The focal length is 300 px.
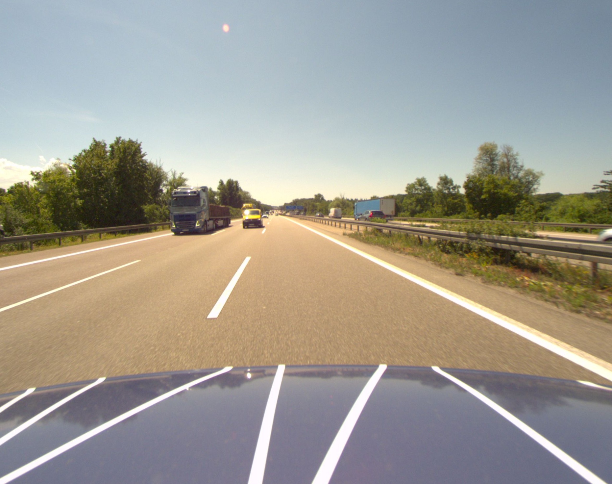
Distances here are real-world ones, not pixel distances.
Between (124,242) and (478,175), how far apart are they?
46.3m

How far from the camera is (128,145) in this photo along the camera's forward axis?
1085 inches

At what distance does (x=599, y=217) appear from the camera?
27168 mm

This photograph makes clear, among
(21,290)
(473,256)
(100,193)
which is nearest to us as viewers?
(21,290)

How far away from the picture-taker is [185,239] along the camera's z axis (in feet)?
62.0

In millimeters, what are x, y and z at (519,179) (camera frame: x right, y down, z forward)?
(28634, -8666, 42626)

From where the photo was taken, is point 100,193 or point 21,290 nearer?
point 21,290

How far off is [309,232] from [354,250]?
35.4 feet

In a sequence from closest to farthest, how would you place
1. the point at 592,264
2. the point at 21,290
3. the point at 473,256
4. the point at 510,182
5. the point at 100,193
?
the point at 592,264, the point at 21,290, the point at 473,256, the point at 100,193, the point at 510,182

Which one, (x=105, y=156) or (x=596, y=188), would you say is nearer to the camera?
(x=105, y=156)

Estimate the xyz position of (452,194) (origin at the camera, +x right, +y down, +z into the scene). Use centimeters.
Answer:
(2262, -762, 4872)

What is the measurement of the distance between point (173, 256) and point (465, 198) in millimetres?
42000

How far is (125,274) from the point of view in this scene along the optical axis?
828 centimetres

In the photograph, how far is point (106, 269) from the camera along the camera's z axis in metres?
9.15

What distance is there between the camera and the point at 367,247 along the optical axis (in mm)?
13693

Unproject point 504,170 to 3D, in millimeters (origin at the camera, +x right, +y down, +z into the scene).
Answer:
(27434, -10152, 43552)

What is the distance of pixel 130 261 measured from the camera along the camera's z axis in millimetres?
10513

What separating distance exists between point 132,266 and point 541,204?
42161mm

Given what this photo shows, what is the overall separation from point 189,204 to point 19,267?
1511cm

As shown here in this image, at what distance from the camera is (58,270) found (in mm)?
9177

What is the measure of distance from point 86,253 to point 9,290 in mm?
7272

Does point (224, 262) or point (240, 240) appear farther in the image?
point (240, 240)

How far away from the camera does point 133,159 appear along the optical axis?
94.3ft
